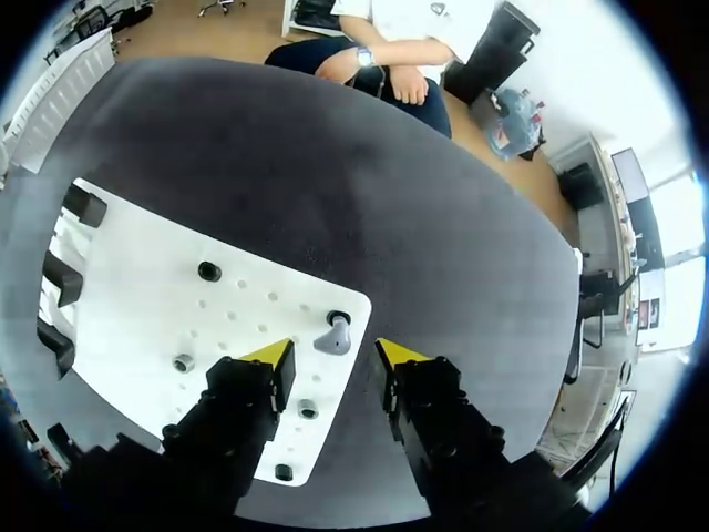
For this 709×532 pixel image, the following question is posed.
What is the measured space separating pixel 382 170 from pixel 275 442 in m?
0.21

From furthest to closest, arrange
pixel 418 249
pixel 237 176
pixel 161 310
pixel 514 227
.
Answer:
pixel 514 227
pixel 418 249
pixel 237 176
pixel 161 310

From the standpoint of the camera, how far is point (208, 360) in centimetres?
11.6

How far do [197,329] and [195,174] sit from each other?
0.11m

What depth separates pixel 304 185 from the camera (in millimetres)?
157

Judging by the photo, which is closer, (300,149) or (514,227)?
(300,149)

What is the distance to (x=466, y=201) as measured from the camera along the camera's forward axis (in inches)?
7.51

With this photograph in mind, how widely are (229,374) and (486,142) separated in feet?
6.30

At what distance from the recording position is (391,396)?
0.08 metres

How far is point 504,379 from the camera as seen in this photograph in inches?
6.71

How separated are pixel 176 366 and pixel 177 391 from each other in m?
0.03

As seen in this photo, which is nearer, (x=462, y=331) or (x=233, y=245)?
(x=233, y=245)

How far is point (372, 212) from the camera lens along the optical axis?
0.17 meters

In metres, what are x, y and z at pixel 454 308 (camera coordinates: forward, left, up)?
(0.168, -0.089, -0.040)

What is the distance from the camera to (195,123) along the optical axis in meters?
0.15

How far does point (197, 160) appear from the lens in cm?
14.2

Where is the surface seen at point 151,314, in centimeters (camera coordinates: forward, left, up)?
(11.1, 12.3, -3.6)
